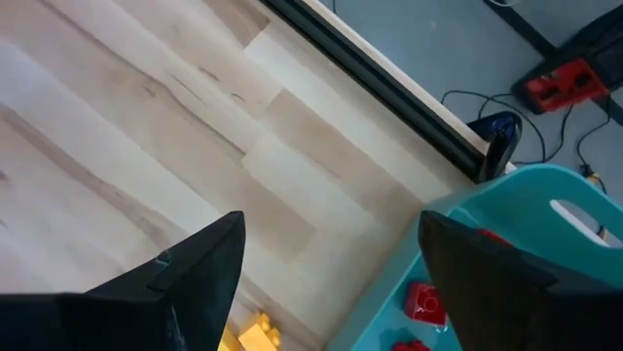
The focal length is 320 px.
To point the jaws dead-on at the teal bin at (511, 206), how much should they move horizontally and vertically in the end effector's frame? right by 16.6 cm; down by 6.8 cm
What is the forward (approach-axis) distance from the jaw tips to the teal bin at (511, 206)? 15.3 cm
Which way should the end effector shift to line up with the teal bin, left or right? right
